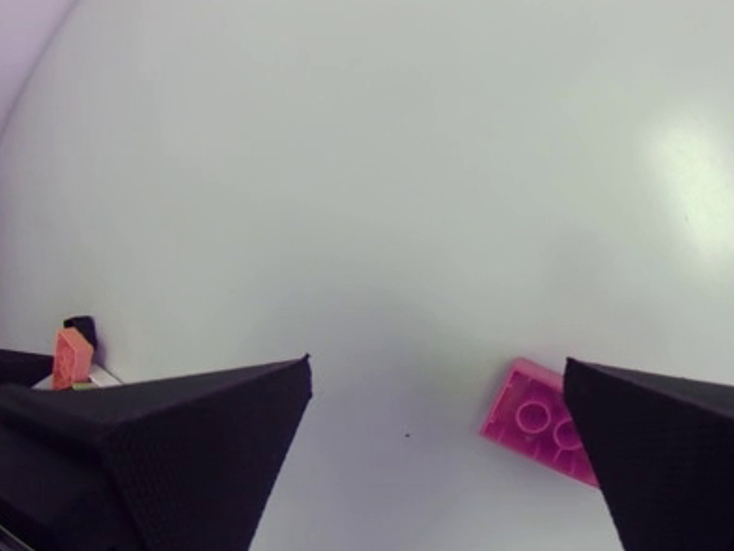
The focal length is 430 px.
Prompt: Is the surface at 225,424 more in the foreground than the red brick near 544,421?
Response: yes

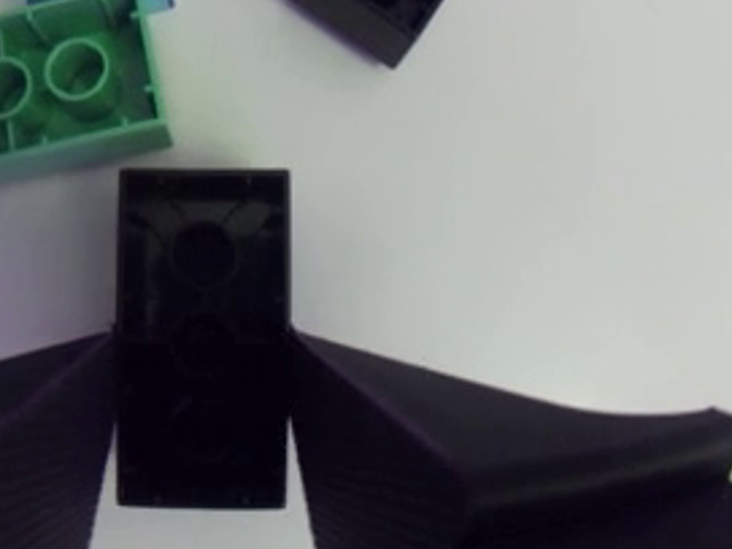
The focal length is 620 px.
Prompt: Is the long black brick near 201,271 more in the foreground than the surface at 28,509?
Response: no

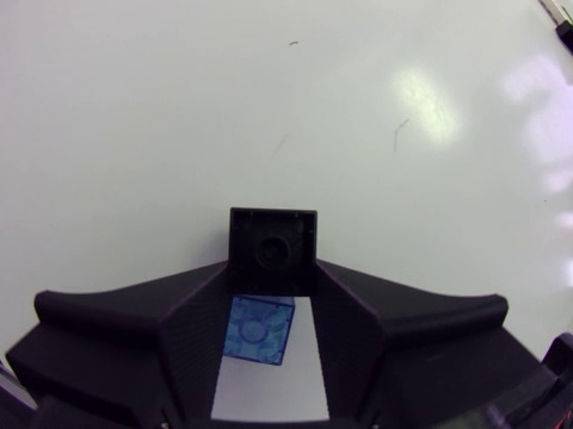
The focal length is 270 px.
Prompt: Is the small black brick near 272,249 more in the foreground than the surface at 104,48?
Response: yes

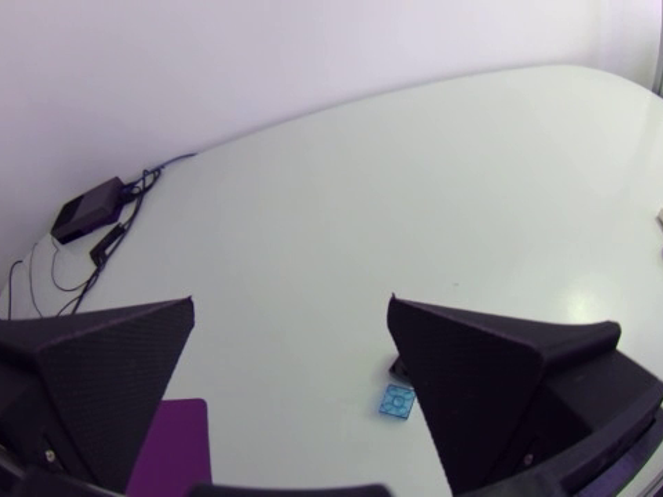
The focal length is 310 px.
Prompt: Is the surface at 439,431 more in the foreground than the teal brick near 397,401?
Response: yes

